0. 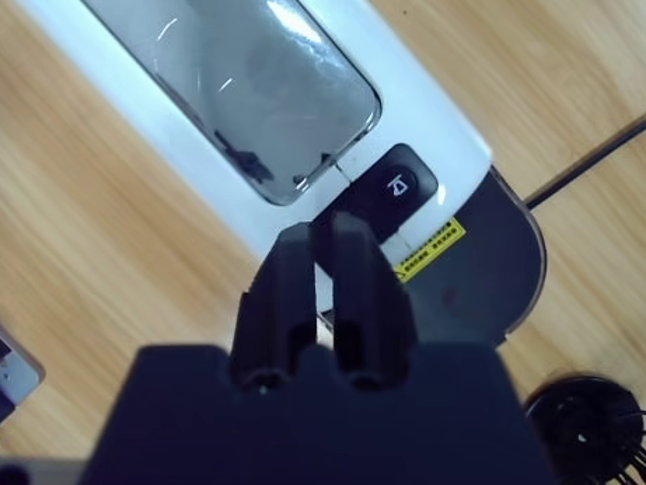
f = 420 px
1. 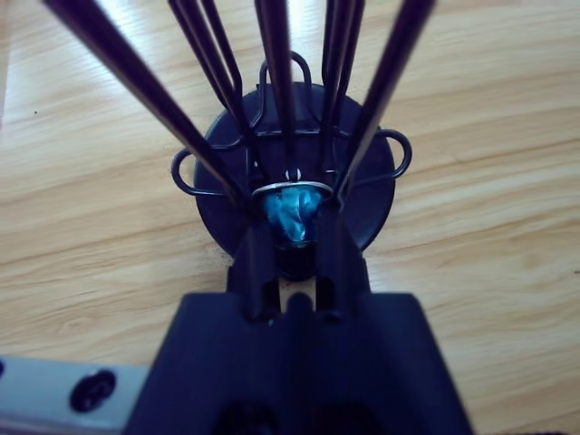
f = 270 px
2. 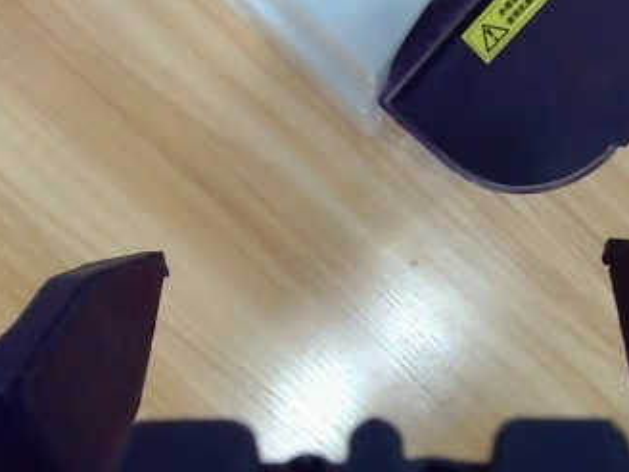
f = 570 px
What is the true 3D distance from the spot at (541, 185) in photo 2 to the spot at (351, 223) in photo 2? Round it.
18 cm
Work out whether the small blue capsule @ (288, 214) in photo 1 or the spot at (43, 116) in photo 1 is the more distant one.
the spot at (43, 116) in photo 1
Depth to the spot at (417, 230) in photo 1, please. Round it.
15 cm
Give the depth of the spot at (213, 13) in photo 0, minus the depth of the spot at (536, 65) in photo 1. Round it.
-3 cm
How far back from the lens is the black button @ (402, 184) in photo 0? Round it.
13 cm
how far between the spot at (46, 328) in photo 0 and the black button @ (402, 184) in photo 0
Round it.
39 cm
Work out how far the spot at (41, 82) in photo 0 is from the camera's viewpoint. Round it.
35 cm
